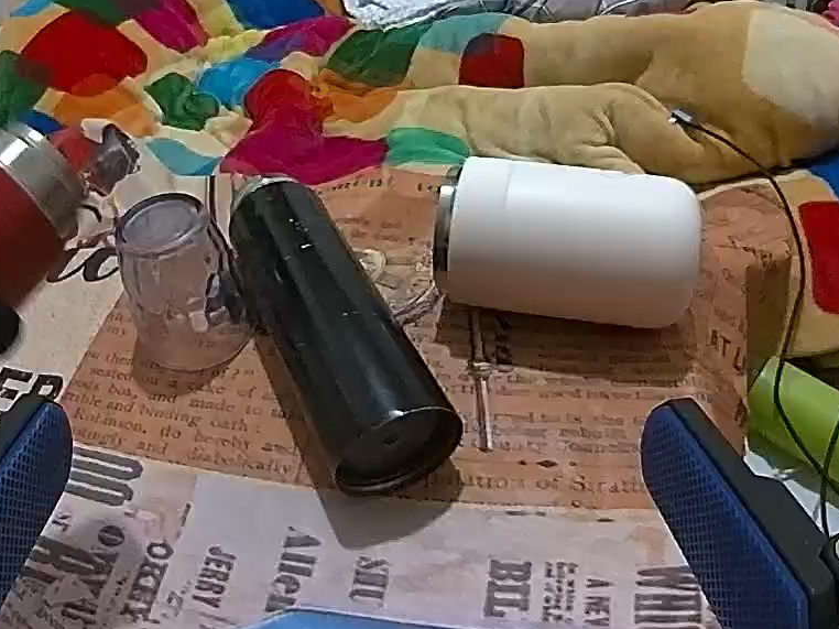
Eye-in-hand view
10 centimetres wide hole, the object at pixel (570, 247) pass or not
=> Yes
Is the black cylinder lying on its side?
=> Yes, it is.
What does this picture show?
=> A robot gripper's view of a black cylinder, a white rounded container and a clear cup on a surface printed with text.
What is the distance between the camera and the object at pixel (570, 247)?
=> It's roughly 32.6 centimetres from the lens.
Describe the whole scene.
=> A black cylinder and a white container lie on a brownish surface covered in printed lettering, beside a clear cup and a partly visible red object with a metal rim. Behind them is a colorful patchwork fabric with a plush tan shape and a thin black cable. Two blue and black gripper fingers reach in from the lower sides.
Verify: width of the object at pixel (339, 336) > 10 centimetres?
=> No
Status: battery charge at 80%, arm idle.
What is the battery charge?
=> 80%
